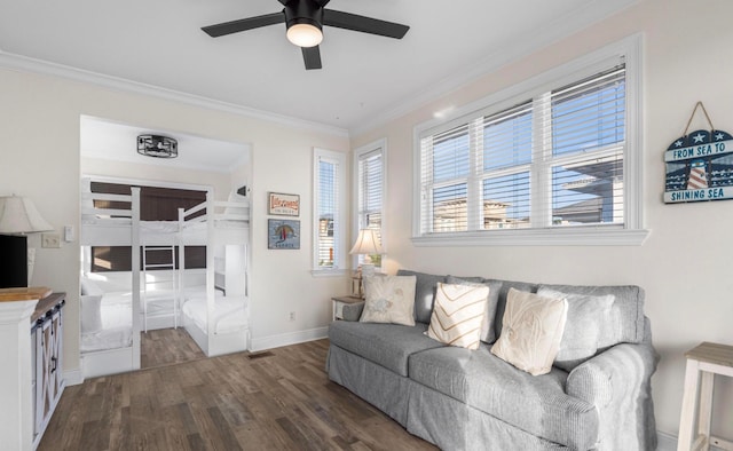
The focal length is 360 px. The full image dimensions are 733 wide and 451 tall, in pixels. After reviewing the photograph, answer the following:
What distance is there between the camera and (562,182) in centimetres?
267

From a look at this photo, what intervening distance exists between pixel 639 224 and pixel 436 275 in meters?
1.71

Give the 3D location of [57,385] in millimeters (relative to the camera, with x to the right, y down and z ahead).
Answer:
(-2450, 1268, 2859)

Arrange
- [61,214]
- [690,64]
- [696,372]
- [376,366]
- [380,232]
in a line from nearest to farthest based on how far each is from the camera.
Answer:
[696,372], [690,64], [376,366], [61,214], [380,232]

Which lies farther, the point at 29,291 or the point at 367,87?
the point at 367,87

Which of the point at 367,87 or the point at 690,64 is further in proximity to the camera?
the point at 367,87

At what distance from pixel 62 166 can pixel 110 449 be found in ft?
7.97

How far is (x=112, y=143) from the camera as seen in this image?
5.10 metres

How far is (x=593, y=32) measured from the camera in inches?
97.4

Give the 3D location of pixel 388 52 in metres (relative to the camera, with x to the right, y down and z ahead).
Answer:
(0.19, -1.44, 2.99)

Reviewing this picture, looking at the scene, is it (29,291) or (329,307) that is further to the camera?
(329,307)

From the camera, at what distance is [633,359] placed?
74.9 inches

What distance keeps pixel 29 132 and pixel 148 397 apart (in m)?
2.48

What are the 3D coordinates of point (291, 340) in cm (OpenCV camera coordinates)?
(-93, 142, 445)

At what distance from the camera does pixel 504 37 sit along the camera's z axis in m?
2.79

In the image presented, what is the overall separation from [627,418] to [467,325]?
0.97 metres

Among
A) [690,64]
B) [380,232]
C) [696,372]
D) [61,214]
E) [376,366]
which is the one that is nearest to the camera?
[696,372]

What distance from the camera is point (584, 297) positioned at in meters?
2.17

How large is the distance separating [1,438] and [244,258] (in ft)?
11.6

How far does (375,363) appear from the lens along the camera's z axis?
272 cm

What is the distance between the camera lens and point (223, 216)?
406 centimetres

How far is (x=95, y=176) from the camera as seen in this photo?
18.1ft

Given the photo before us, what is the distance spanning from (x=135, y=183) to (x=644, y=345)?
6.67 m
